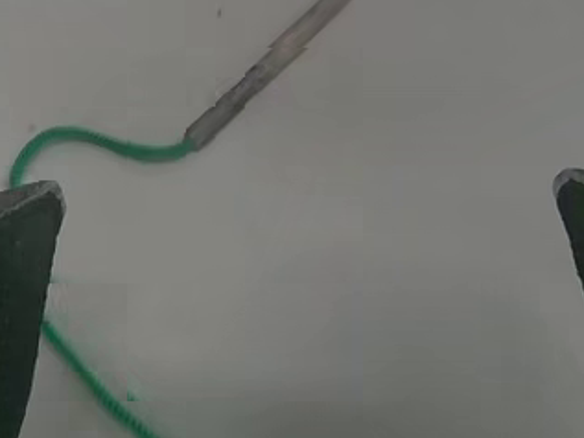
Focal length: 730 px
(1) How far into the scene is the surface at [21, 407], counting from the camera?
Solution: The surface at [21, 407] sits about 8.5 cm away.
(2) Find the depth of the surface at [234, 122].
Solution: Roughly 16.3 cm from the viewpoint.
(3) farther from camera: the surface at [290, 122] than the surface at [10, 234]? Reply YES or NO.
Solution: YES
(4) checking depth order, the surface at [32, 317] or the surface at [207, 168] nearer the camera?
Solution: I'd say the surface at [32, 317].
(5) What is the Euclidean distance between the surface at [32, 317] and the surface at [207, 168]?
Solution: It comes to 7.5 cm.
(6) Distance of the surface at [186, 105] from the lens?
Solution: 16.5 cm, roughly.
(7) how far is it the surface at [234, 122] to the surface at [21, 407]
Solution: About 9.1 cm apart.
